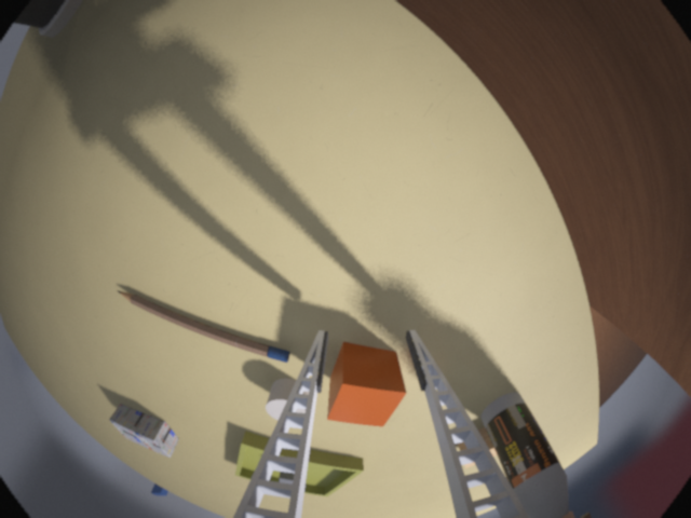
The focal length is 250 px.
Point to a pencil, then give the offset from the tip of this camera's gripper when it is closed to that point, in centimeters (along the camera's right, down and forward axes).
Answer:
(208, 329), offset (-10.3, 0.6, 1.5)

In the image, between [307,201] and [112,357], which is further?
[112,357]

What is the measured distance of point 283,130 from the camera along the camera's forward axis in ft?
0.369

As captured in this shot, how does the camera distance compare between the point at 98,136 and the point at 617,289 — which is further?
the point at 617,289

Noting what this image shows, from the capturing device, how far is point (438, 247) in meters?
0.134

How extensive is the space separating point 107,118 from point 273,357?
20.8cm

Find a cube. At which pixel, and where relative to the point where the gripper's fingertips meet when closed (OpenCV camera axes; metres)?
(365, 385), offset (-0.001, 0.026, -0.010)

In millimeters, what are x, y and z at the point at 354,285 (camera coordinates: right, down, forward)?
(5, 15, 141)

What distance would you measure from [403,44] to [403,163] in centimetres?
6.7

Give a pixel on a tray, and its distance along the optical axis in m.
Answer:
(315,475), 0.230 m

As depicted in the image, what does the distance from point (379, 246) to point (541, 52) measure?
0.500 m

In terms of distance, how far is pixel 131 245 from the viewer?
0.436ft

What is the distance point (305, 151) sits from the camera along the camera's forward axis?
0.117 m

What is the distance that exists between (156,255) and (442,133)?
0.187 m

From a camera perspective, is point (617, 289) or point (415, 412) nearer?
point (415, 412)

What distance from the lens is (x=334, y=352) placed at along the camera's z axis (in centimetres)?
15.8

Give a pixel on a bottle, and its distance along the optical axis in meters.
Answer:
[527, 458], 0.117 meters

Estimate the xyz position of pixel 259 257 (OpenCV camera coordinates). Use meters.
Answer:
(-0.048, -0.001, 0.136)

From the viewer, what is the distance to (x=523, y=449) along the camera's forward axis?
0.126 m

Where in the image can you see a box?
(145,430)

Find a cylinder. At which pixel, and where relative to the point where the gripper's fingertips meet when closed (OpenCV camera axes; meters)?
(281, 397), offset (-0.055, 0.053, 0.018)

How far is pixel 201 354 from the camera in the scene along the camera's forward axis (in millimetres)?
163

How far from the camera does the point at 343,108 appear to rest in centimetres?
10.9
